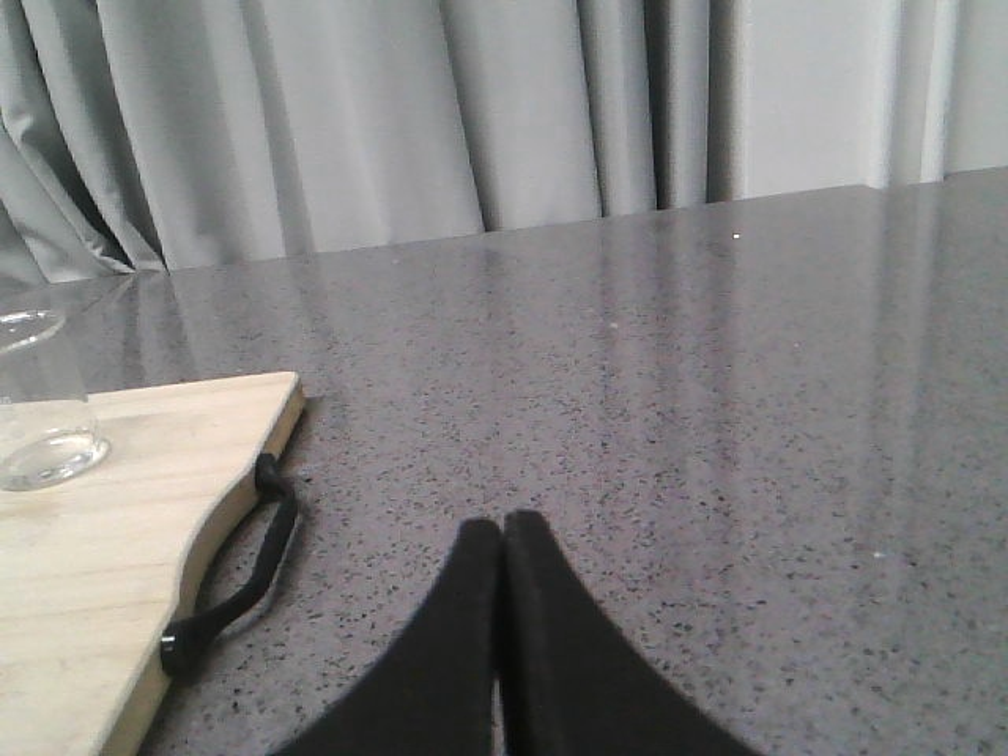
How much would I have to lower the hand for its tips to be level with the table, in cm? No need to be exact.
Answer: 9 cm
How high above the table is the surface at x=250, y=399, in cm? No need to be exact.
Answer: 2 cm
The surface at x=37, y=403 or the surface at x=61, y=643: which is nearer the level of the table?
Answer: the surface at x=61, y=643
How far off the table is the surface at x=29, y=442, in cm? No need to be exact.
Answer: 3 cm
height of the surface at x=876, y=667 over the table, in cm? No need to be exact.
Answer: 0 cm
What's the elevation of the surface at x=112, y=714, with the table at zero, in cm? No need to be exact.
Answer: 2 cm
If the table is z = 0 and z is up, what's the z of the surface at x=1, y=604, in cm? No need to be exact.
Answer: 2 cm
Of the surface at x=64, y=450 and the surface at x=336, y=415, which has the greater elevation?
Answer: the surface at x=64, y=450
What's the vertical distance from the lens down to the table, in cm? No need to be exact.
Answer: 17 cm
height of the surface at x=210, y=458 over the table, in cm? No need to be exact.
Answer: 2 cm
